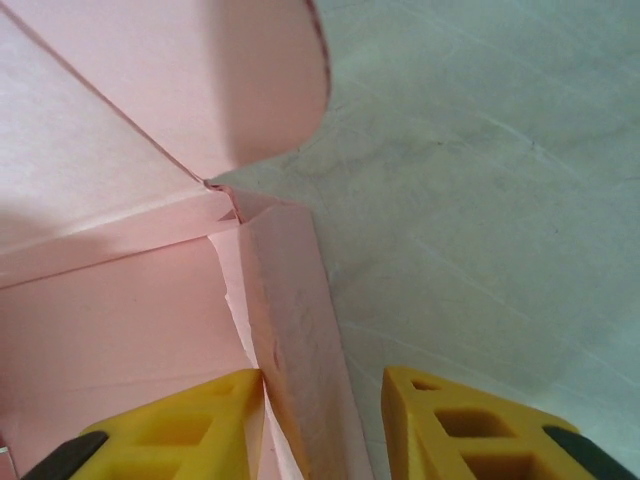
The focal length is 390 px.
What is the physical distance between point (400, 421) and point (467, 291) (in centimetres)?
4.0

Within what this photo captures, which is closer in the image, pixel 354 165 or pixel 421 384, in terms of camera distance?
pixel 421 384

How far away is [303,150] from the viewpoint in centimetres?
10.8

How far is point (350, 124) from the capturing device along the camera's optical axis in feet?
0.34

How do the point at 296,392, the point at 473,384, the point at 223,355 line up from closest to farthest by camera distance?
the point at 296,392, the point at 473,384, the point at 223,355

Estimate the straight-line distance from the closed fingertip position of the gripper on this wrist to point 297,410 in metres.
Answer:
0.01

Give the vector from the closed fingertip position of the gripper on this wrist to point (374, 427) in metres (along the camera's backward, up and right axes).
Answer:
(-0.019, -0.018, 0.015)

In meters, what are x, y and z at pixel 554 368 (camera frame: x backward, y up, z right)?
(-0.096, -0.031, 0.059)

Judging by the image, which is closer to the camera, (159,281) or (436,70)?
(436,70)

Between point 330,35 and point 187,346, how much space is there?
0.333ft

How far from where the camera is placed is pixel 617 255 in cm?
8.9

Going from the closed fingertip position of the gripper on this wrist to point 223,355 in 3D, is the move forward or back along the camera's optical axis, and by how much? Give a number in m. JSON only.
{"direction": "forward", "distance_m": 0.030}

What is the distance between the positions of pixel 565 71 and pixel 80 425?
0.614 feet

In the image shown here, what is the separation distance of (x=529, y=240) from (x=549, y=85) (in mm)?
36

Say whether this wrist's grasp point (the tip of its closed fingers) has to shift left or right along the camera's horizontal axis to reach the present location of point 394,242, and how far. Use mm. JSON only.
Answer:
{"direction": "right", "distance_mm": 19}

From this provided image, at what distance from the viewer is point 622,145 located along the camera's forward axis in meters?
0.09

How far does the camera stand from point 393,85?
3.90 inches

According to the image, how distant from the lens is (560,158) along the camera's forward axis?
90 mm

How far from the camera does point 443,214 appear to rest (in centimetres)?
9.9

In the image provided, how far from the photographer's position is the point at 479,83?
93 mm

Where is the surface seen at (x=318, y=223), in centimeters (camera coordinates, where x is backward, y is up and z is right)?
(-10.9, 0.5, 0.1)

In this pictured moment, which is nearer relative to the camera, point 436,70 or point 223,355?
point 436,70

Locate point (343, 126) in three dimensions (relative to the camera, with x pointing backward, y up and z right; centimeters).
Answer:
(-10.4, 3.0, 0.7)

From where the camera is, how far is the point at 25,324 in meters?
0.15

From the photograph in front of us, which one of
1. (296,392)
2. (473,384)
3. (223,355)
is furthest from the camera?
(223,355)

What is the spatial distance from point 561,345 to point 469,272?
28 millimetres

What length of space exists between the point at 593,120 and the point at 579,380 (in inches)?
2.43
